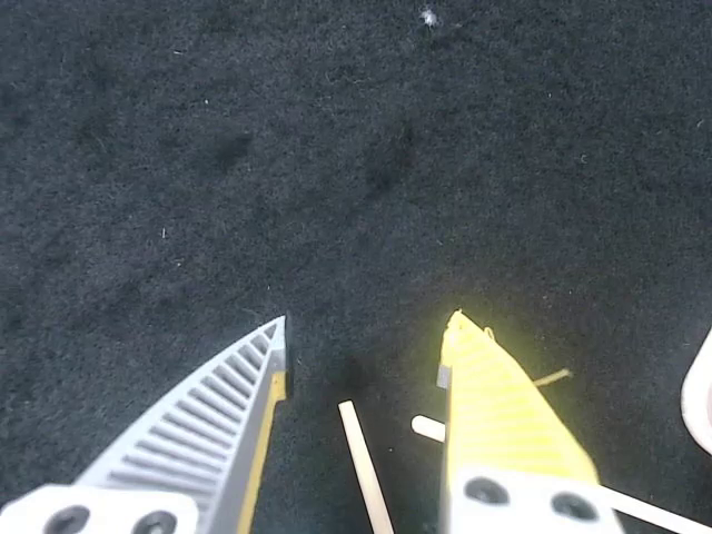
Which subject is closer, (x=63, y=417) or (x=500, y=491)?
(x=500, y=491)

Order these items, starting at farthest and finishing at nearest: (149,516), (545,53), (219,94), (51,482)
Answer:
(545,53) → (219,94) → (51,482) → (149,516)

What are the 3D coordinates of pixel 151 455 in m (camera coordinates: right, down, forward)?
(-0.032, 0.032, 0.084)

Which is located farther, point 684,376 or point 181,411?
point 684,376

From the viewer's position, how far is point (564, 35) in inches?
7.95

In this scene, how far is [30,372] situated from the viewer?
0.15 metres

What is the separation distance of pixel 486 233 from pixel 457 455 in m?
0.11

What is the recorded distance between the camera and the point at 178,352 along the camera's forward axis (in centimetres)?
15.7

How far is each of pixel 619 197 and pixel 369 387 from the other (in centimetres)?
11.9

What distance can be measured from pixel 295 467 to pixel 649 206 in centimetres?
16.0

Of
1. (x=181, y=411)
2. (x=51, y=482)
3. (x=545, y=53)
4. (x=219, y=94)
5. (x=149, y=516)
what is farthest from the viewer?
(x=545, y=53)

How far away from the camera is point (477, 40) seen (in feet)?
0.64

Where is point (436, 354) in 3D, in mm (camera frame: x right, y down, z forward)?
(31, 32, 169)

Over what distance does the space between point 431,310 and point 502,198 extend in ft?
0.16

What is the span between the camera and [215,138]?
0.17 metres

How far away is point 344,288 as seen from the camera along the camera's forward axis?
0.17 metres

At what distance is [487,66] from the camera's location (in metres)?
0.19

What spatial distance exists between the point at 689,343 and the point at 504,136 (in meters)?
0.10

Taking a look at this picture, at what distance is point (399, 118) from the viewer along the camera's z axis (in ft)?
0.60

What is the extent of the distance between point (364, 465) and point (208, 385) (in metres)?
0.08

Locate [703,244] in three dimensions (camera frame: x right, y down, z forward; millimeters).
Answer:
(138, -6, 194)

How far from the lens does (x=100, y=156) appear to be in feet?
0.54

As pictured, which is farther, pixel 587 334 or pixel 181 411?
pixel 587 334
